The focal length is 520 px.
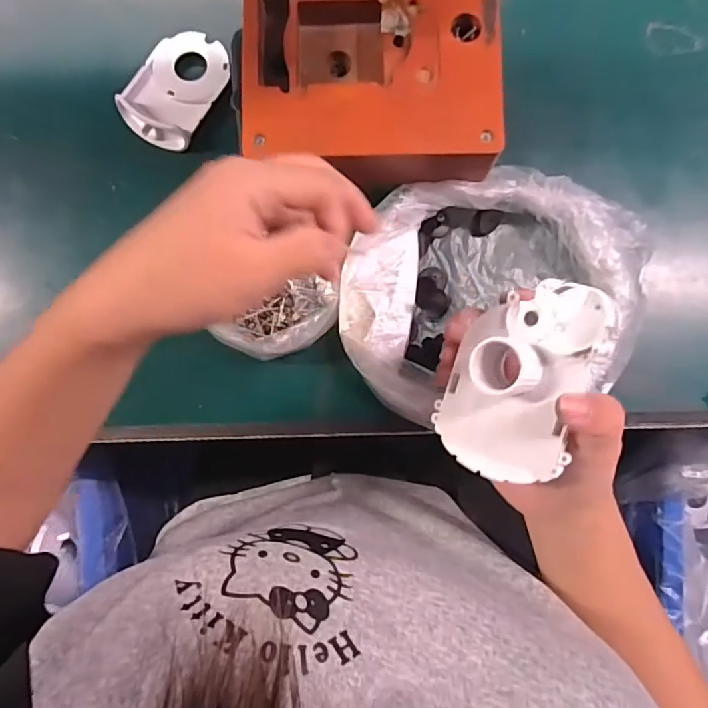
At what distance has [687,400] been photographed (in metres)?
0.358

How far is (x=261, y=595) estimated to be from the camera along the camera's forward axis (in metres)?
0.232

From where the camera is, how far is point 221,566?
0.242 metres

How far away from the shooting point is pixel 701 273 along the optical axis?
366mm

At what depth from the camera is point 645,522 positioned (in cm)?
52.1

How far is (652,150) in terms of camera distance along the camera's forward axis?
37.5 centimetres

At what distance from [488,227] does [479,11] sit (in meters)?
0.128

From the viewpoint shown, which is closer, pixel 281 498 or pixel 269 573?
pixel 269 573

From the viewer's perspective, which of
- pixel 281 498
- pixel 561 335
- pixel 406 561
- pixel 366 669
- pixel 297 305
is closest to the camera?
pixel 366 669

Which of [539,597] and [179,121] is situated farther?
[179,121]

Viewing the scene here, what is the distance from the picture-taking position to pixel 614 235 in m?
0.339

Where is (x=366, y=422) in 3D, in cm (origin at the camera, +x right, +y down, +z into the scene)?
(0.8, 4.8, 36.2)

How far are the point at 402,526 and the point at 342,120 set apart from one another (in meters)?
0.257

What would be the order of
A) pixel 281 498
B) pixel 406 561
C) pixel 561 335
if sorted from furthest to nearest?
pixel 281 498, pixel 406 561, pixel 561 335

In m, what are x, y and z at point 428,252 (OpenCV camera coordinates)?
(0.052, -0.071, 0.368)

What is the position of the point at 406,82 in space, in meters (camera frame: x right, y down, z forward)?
(0.031, -0.159, 0.308)

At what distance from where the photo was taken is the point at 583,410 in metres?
0.235

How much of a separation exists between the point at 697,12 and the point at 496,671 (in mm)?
451

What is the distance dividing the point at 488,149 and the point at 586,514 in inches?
8.22

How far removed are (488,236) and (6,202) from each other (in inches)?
13.34

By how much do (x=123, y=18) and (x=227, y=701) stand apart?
0.437m

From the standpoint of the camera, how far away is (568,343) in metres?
0.249

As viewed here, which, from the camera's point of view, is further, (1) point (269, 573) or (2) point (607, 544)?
(2) point (607, 544)
